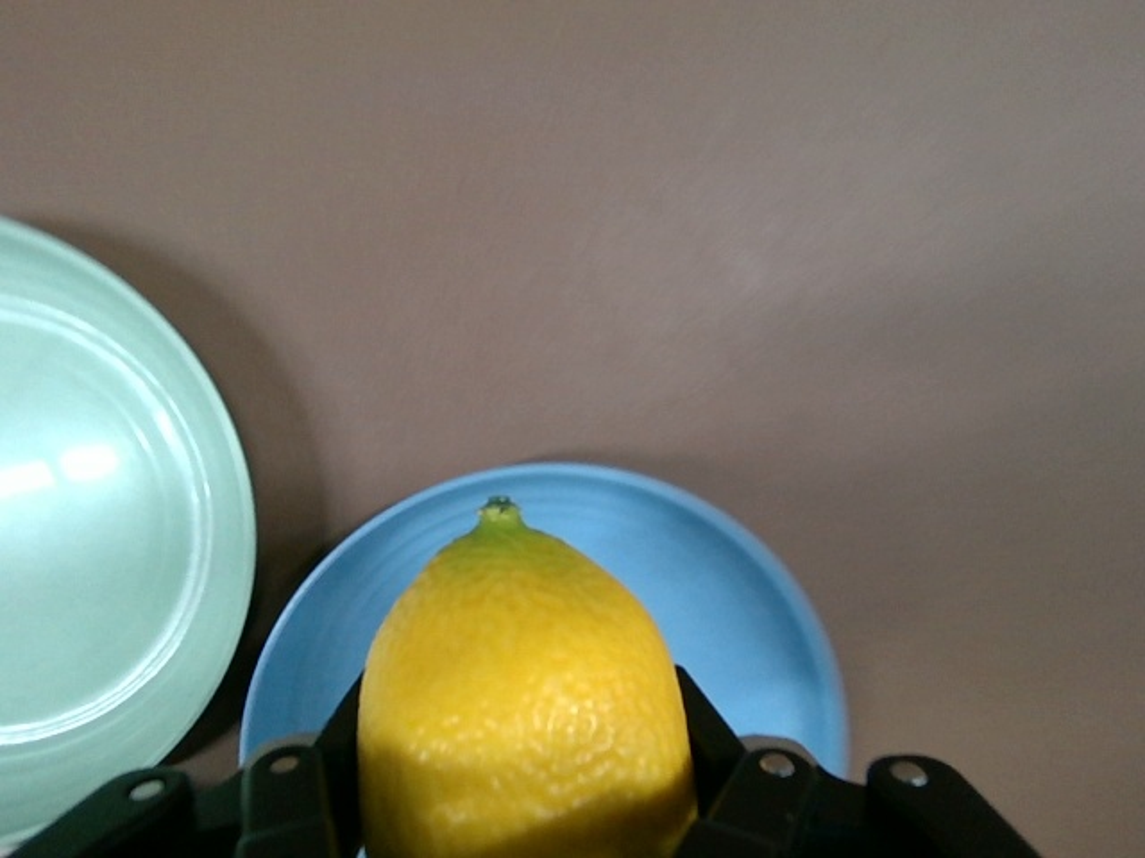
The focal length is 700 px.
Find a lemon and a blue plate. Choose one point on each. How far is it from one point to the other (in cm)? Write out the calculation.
Lemon: pixel (523, 731), depth: about 10.9 cm
Blue plate: pixel (729, 608), depth: about 23.8 cm
Difference in the image plane: about 6.2 cm
Depth difference = 23.8 - 10.9 = 12.9 cm
Distance = sqrt(difference in the image plane^2 + depth difference^2) = sqrt(6.2^2 + 12.9^2) = 14.3 cm
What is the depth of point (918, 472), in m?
0.25
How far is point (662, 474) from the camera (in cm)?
24.8
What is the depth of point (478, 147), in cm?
23.5
